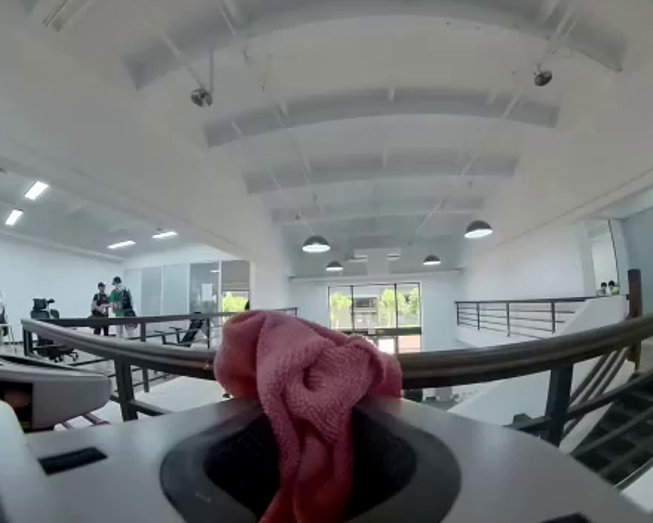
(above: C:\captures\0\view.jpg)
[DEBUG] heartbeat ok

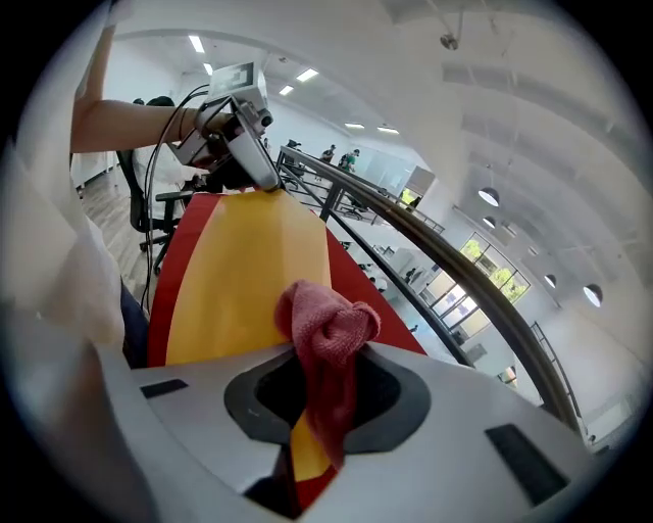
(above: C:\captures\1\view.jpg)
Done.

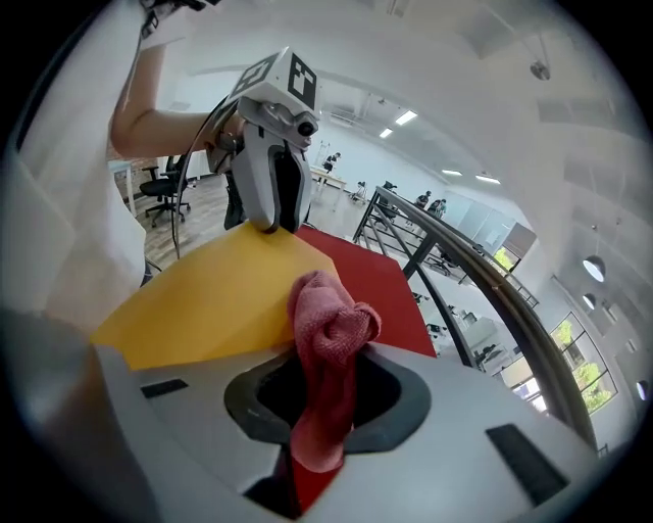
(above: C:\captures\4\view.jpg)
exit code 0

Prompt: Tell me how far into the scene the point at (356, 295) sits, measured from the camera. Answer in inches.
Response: Roughly 17.3 inches.

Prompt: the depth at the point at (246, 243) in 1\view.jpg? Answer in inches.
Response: Roughly 5.2 inches.

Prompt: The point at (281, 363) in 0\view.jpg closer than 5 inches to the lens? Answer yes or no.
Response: Yes.

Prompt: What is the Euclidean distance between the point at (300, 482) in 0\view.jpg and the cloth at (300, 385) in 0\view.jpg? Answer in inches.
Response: Roughly 2.0 inches.

